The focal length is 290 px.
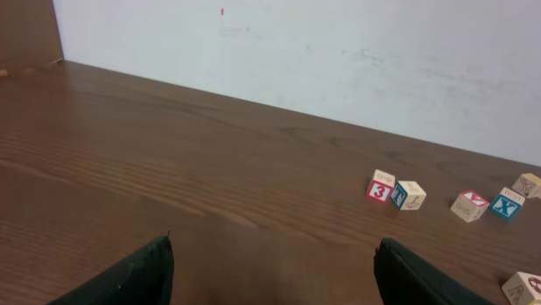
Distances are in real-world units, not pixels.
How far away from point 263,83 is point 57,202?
0.41 meters

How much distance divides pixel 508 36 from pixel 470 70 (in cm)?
7.4

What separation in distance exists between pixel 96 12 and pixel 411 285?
716 millimetres

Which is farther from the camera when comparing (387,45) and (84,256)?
(387,45)

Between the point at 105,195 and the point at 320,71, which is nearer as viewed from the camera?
the point at 105,195

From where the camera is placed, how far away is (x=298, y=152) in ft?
1.56

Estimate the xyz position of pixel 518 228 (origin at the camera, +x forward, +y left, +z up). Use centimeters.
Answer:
(40.0, -35.8, -10.9)

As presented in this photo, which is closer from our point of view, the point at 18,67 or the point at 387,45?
the point at 387,45

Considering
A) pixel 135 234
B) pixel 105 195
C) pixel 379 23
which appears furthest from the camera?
pixel 379 23

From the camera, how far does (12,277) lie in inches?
9.16

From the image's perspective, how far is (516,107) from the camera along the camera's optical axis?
53.9cm

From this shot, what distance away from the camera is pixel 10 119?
418mm

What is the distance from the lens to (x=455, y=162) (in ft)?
1.77

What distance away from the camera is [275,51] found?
55.9 cm

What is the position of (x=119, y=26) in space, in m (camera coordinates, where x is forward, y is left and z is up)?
(0.587, 0.312, 0.260)

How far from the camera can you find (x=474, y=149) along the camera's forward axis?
59.5 cm

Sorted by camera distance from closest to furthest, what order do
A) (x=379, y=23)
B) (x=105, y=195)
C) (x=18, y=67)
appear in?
(x=105, y=195)
(x=379, y=23)
(x=18, y=67)

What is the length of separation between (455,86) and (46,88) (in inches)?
30.09

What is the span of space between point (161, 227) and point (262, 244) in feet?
0.35

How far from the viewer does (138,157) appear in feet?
1.29

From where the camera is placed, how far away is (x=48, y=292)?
0.23 metres

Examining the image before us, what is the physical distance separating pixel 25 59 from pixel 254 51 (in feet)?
1.48

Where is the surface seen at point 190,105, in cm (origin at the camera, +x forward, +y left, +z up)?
(55.4, 15.5, 9.1)
